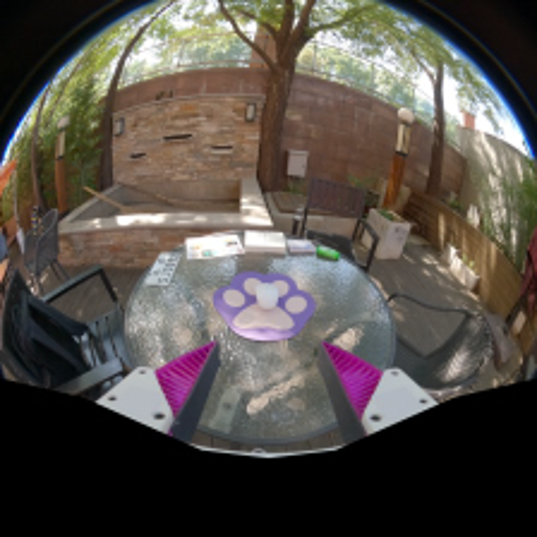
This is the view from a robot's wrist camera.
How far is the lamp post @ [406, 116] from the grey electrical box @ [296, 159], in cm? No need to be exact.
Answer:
It's about 200 centimeters.
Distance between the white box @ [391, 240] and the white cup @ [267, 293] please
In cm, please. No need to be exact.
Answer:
Roughly 234 centimeters in a straight line.
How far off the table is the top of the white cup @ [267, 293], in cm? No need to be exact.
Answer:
It reaches 4 centimeters.
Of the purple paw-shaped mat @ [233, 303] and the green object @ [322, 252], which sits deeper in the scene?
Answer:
It would be the green object.
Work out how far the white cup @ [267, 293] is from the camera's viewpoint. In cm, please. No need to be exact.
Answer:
Roughly 54 centimeters from the viewpoint.
